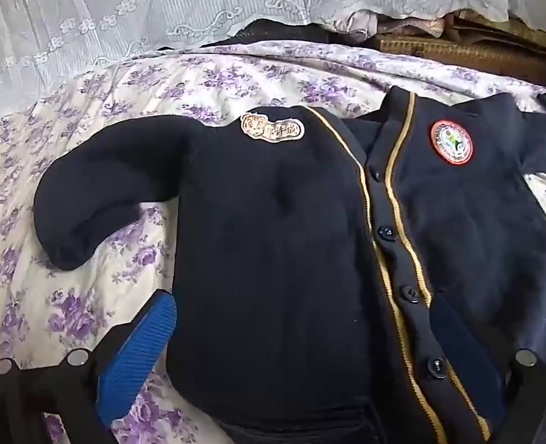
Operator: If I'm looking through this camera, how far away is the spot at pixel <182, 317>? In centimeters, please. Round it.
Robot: 19 centimeters
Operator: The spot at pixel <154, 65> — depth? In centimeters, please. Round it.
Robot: 48 centimeters
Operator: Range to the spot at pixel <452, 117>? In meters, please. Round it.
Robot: 0.27 meters
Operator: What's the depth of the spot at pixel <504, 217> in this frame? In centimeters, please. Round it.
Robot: 22 centimeters
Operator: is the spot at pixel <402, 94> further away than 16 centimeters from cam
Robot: Yes
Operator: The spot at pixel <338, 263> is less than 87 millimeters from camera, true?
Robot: No
